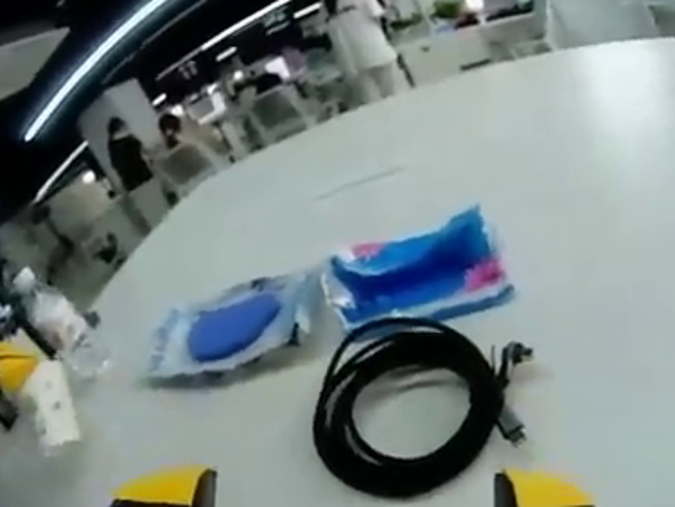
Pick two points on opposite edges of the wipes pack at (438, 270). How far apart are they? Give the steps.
Physical size ≈ 13.3 cm
Opposite edges: (331, 305), (498, 251)
Apparent size = √((498 - 331)² + (305 - 251)²) = 176 px
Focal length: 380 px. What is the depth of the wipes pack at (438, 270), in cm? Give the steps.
Depth = focal length · physical size / apparent size = 380 · 13.3 / 176 = 28.7 cm
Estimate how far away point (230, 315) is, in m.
0.360
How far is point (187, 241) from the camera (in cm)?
69.1
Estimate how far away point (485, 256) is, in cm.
27.0
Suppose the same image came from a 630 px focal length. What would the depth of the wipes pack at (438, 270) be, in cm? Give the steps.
Depth = focal length · physical size / apparent size = 630 · 13.3 / 176 = 47.6 cm
